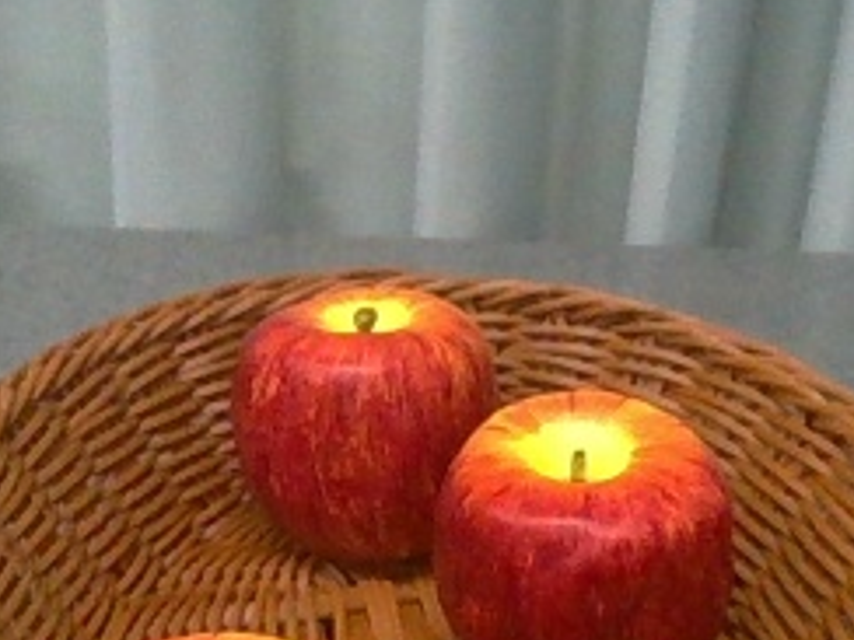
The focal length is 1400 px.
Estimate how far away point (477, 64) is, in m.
0.629
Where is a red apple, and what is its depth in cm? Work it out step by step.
Pixel: (362, 382)
Opposite edges: (362, 288), (362, 561)
Span in pixels = 561 − 288 = 273 px
True span ≈ 7.3 cm
Depth = focal length × true span ÷ span in pixels = 1400 × 7.3 ÷ 273 = 37.4 cm
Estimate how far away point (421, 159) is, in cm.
66.2
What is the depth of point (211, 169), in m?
0.660
